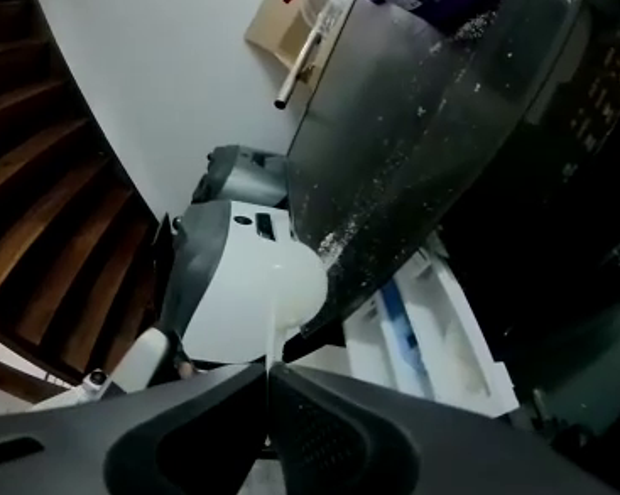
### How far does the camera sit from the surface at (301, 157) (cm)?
I'd estimate 53.7 cm.

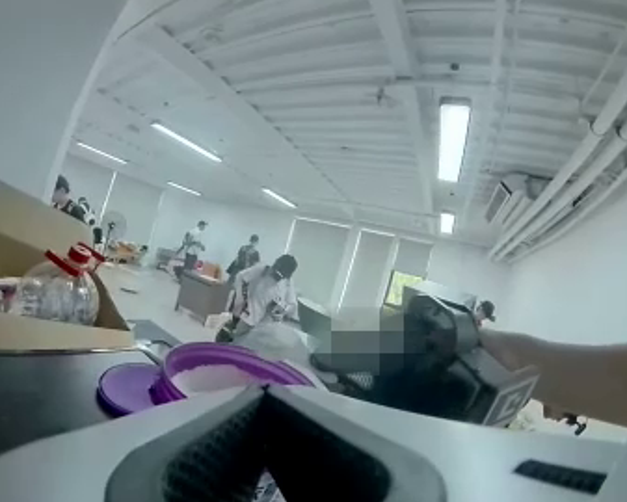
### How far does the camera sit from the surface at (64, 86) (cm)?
I'd estimate 84.5 cm.

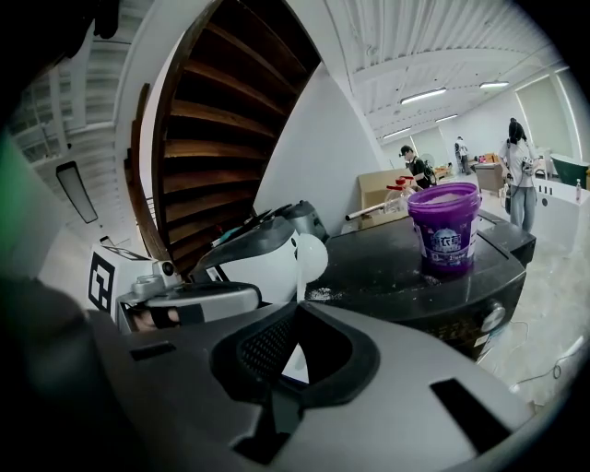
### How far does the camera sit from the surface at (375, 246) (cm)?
I'd estimate 47.5 cm.

